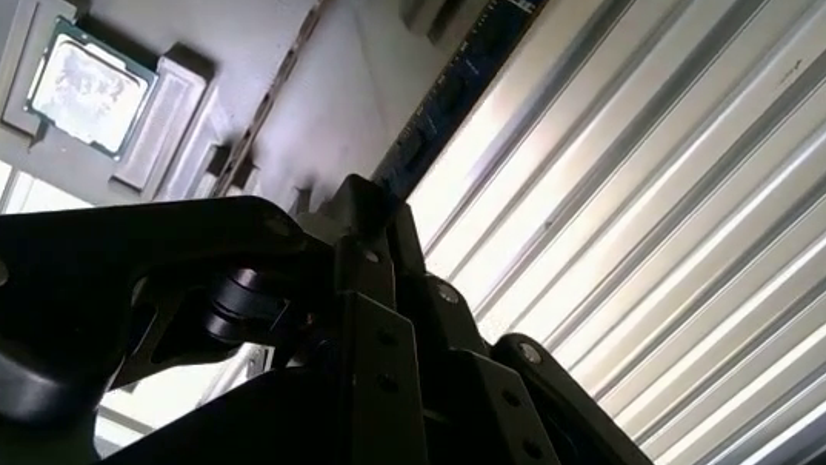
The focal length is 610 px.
Give your best guess for how wide the square silver processor chip is. Give it in centimeters. Use a full sentence.
To fit around the square silver processor chip, the fingers should spread 3.6 centimeters.
How far is the square silver processor chip from where the picture was taken, in centimeters? Use a full sentence.
The camera depth at the square silver processor chip is 20.8 centimeters.
